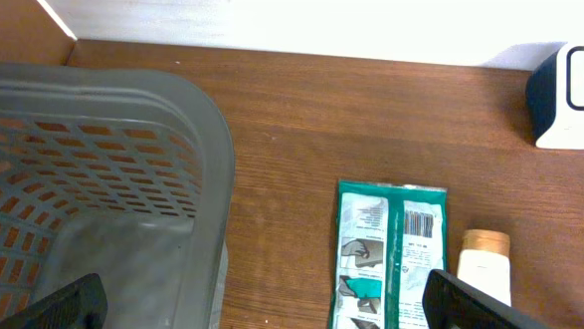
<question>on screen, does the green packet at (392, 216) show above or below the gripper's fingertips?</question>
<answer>above</answer>
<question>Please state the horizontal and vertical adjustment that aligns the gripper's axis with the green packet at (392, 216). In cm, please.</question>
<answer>right: 16.5 and down: 16.2</answer>
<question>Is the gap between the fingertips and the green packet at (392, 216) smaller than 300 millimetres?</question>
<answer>no</answer>
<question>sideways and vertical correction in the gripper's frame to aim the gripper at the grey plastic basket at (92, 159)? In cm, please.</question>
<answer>left: 15.9 and down: 4.2</answer>
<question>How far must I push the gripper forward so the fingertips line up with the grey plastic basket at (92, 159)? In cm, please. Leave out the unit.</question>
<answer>19.8</answer>
